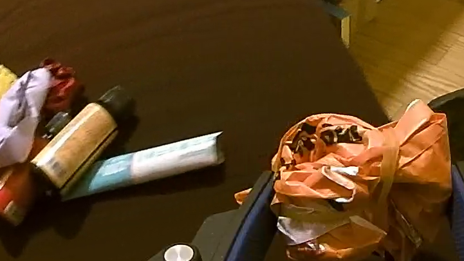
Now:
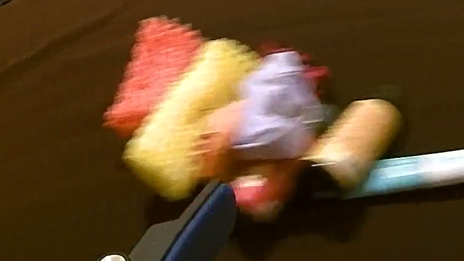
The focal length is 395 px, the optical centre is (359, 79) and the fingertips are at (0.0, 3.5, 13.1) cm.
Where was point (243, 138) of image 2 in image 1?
out of view
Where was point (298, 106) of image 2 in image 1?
[23, 116]
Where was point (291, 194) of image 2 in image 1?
[31, 196]
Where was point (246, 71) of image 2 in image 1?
[5, 91]
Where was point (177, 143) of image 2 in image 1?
out of view
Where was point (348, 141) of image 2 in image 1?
[61, 144]
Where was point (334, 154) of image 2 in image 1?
[46, 157]
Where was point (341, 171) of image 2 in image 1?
[49, 172]
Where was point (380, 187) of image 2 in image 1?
[98, 185]
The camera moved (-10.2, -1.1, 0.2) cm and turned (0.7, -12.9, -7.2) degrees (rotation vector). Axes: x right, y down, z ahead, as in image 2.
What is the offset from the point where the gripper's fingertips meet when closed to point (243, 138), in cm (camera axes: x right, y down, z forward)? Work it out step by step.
In image 1: out of view, so can't triangulate
Depth ≈ 16.5 cm
Right of the camera ≈ -5.0 cm
Down from the camera ≈ 2.5 cm
From the fingertips = (right, down, depth) − fingertips = (-5.0, 2.5, 16.5) − (0.0, 3.5, 13.1) = (-5.0, -1.0, 3.4) cm
Would the fingertips close on that exact spot? no
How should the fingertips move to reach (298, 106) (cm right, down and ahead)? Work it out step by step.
In image 1: (23, 116)
Lens distortion: too large to triangulate
Depth ≈ 17.0 cm
Right of the camera = (x − centre x) × depth ÷ focal length = (298 − 359) × 17.0 ÷ 395 = -2.6 cm
Down from the camera = (y − centre y) × depth ÷ focal length = (106 − 79) × 17.0 ÷ 395 = 1.2 cm
From the fingertips = (right, down, depth) − fingertips = (-2.6, 1.2, 17.0) − (0.0, 3.5, 13.1) = (-2.6, -2.3, 3.9) cm
Would the fingertips close on that exact spot? no
